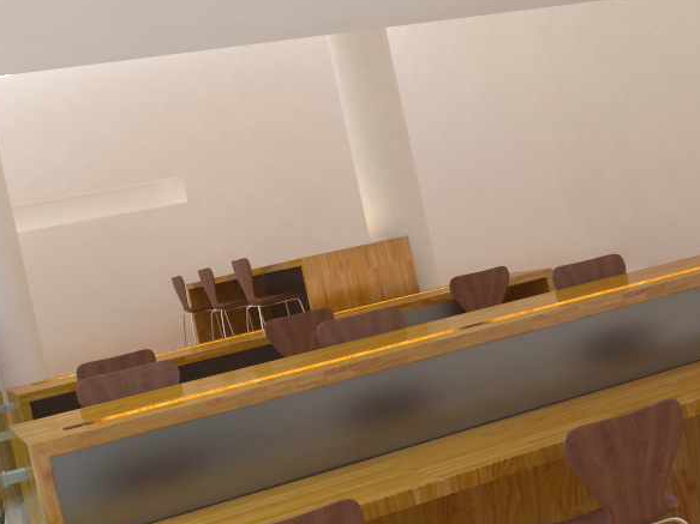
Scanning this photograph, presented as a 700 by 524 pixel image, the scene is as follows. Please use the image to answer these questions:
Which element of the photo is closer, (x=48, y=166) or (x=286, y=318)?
(x=286, y=318)

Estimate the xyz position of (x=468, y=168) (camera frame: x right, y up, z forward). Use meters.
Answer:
(1.08, 0.85, 9.67)

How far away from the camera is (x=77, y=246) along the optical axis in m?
9.79

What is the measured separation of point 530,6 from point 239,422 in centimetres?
203

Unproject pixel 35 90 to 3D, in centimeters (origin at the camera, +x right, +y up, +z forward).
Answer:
(-288, 157, 975)

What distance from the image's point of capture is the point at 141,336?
9950mm

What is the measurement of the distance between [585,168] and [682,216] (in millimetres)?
1076

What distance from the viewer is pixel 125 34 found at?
1184mm

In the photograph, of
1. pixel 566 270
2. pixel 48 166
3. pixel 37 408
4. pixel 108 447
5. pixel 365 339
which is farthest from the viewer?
pixel 48 166

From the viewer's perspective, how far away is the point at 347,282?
6.82m

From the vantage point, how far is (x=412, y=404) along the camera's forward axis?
137 inches

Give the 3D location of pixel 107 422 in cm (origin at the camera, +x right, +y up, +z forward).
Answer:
(-72, -48, 316)

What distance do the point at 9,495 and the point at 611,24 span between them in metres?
5.55

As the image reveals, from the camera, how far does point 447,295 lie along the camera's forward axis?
20.4 ft

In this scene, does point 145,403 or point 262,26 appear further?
point 145,403

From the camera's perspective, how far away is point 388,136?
748 cm

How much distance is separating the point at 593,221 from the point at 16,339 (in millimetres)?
4377

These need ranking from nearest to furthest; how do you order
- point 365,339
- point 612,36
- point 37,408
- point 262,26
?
1. point 262,26
2. point 365,339
3. point 37,408
4. point 612,36

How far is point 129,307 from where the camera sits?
32.6 ft

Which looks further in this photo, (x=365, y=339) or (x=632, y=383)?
(x=365, y=339)

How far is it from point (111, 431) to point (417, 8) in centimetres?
206

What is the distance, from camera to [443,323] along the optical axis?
13.6 ft

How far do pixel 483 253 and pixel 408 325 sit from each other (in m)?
2.99
